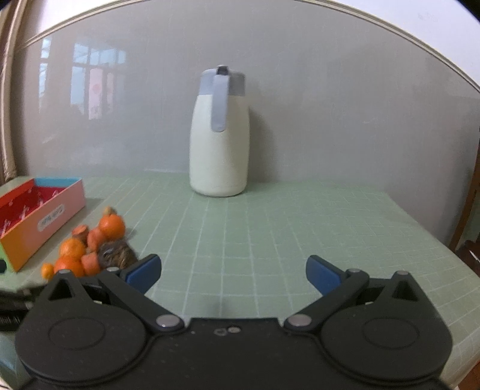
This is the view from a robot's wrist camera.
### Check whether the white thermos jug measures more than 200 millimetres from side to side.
No

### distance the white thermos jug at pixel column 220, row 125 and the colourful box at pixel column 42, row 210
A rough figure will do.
~339 millimetres

